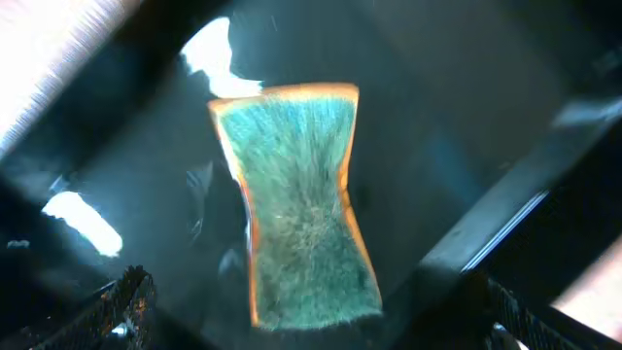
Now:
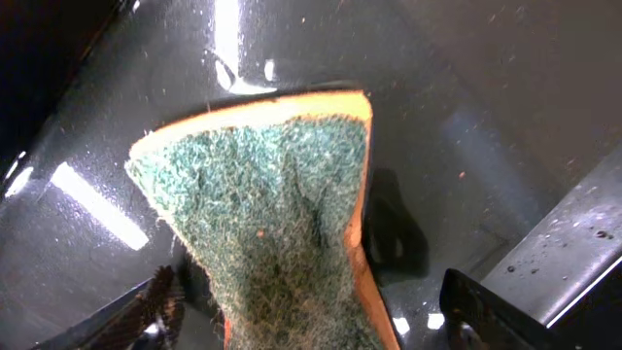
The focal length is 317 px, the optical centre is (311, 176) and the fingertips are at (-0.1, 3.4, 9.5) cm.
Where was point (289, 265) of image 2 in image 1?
[305, 184]
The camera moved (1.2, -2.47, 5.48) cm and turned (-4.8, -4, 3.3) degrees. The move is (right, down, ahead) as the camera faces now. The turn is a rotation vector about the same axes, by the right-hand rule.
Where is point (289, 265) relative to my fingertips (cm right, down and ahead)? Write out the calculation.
Match in image 1: (305, 184)
Lens distortion: small
With the camera's turn undone = (305, 184) rotated by (4.8, 4, -3.3) degrees = (327, 157)
Shift in y = 157 - 265 = -108 px
Pixels from centre = 157 - 176 = -19 px
Depth = (focal length * move down - pixels from centre * move ahead) / shift = (317 * (-2.47) - (-19) * 5.48) / (-108) = (-782.99 - (-104.12)) / (-108) = -678.87 / (-108) = 6.3 cm
Right of the camera = (x - centre x) * depth / focal length = (289 - 311) * 6.3 / 317 = -0.4 cm
Down from the camera = (y - centre y) * depth / focal length = (265 - 176) * 6.3 / 317 = 1.8 cm
From the fingertips = (right, down, depth) - fingertips = (-0.4, 1.8, 6.3) - (-0.1, 3.4, 9.5) = (-0.3, -1.6, -3.2) cm
Would the fingertips close on that exact spot? no
